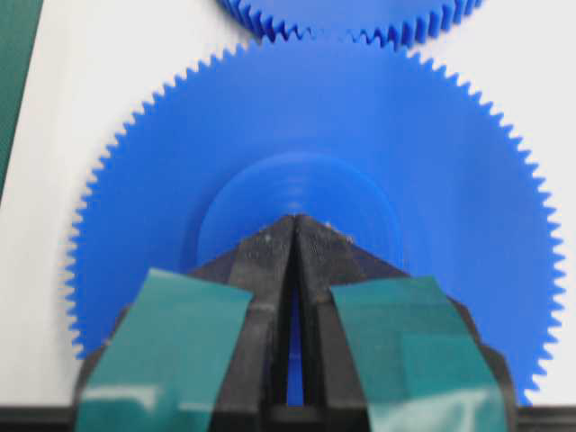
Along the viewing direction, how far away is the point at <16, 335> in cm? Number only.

15.9

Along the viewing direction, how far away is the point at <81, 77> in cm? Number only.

16.8

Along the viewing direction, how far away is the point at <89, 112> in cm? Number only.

16.6

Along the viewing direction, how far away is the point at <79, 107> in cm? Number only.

16.7

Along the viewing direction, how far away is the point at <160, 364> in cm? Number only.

6.8

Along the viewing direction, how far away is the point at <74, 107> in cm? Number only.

16.7

